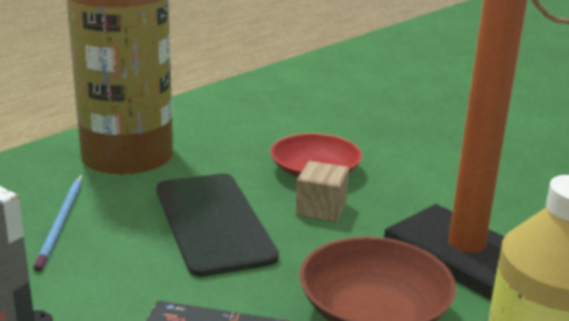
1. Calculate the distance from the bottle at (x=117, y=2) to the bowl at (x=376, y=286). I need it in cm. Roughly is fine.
31cm
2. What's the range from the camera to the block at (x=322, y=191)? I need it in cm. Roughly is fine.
63cm
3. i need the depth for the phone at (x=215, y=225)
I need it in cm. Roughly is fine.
61cm
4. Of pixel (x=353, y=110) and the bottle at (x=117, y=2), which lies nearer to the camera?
The bottle at (x=117, y=2)
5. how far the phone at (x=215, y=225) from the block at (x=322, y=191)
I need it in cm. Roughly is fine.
9cm
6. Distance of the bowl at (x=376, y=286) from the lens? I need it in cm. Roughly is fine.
55cm
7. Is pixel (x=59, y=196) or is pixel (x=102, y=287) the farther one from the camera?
Pixel (x=59, y=196)
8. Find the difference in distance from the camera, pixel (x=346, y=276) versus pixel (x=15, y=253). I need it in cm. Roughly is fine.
22cm
